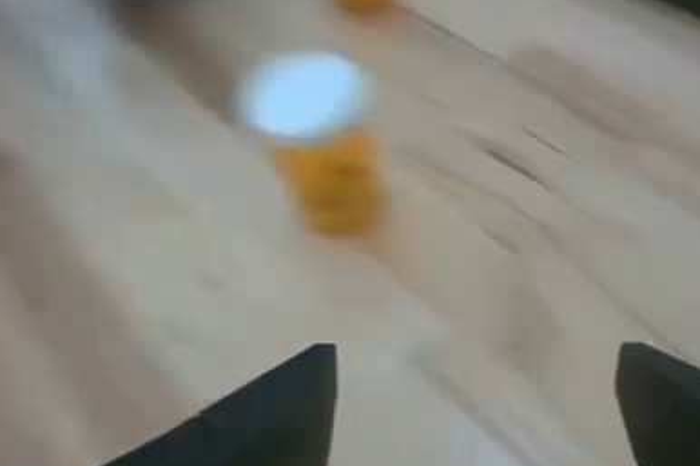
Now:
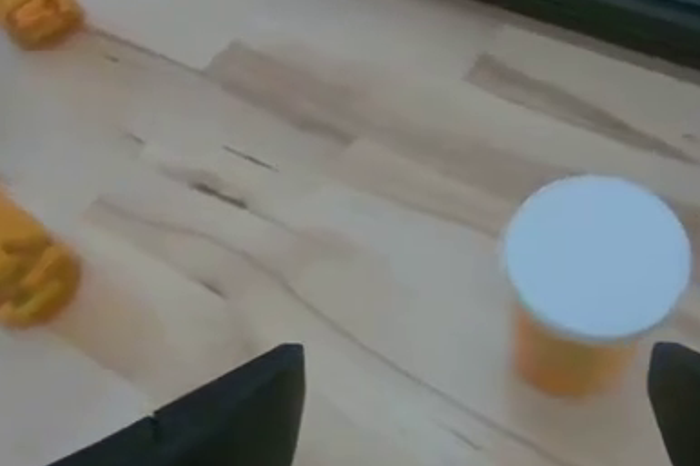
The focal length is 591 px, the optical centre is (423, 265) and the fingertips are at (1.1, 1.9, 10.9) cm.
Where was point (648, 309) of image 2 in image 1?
out of view
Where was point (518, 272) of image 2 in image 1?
out of view
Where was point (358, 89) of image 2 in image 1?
[644, 101]
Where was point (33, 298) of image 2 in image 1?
[346, 214]
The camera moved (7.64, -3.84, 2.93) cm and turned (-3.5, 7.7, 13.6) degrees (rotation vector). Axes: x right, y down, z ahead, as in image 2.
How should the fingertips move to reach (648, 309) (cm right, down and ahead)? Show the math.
Match in image 1: out of view, so can't triangulate
Estimated depth ≈ 13.6 cm
Right of the camera = (x - centre x) · depth / focal length = (648 - 423) · 13.6 / 591 = 5.2 cm
Down from the camera = (y - centre y) · depth / focal length = (309 - 265) · 13.6 / 591 = 1.0 cm
Offset = (right, down, depth) - fingertips = (5.2, 1.0, 13.6) - (1.1, 1.9, 10.9) = (4.1, -0.9, 2.7) cm
Would closing now pinch that exact spot? no
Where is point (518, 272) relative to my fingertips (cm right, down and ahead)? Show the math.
Match in image 1: out of view, so can't triangulate
Estimated depth ≈ 14.5 cm
Right of the camera = (x - centre x) · depth / focal length = (518 - 423) · 14.5 / 591 = 2.3 cm
Down from the camera = (y - centre y) · depth / focal length = (272 - 265) · 14.5 / 591 = 0.2 cm
Offset = (right, down, depth) - fingertips = (2.3, 0.2, 14.5) - (1.1, 1.9, 10.9) = (1.2, -1.7, 3.6) cm
Would closing now pinch that exact spot? no
